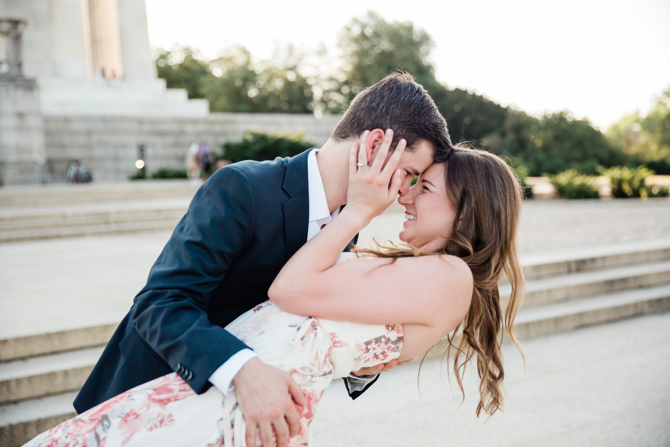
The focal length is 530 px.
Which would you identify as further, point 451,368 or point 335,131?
point 451,368

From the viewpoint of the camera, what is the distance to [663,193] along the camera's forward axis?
21.0 metres

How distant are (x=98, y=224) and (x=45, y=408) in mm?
8361

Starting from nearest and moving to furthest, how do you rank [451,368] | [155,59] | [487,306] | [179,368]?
[179,368], [487,306], [451,368], [155,59]

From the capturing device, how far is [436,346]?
17.5ft

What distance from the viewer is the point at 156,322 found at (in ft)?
5.70

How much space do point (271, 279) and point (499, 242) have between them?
1009mm

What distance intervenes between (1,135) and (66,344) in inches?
733

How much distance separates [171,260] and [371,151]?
910 mm

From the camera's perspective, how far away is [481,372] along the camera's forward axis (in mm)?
2590

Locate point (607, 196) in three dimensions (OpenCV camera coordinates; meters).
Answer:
(11.43, -1.15, 22.23)

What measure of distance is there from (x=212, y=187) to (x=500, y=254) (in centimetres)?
128

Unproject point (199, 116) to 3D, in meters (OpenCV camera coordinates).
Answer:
(-6.81, -5.40, 26.67)

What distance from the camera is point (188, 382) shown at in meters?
1.72

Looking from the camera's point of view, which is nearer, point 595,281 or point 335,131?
point 335,131

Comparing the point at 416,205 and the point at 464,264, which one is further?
the point at 416,205

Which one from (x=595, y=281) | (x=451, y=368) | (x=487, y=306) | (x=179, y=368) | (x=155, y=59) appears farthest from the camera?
(x=155, y=59)

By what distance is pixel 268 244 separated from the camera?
2.10 metres

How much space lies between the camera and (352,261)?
2.01m

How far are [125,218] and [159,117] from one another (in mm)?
14640

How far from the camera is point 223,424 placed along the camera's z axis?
1.73 meters

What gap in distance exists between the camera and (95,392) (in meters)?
2.21

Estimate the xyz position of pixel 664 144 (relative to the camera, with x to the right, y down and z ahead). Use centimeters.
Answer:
(3787, -903, 6091)
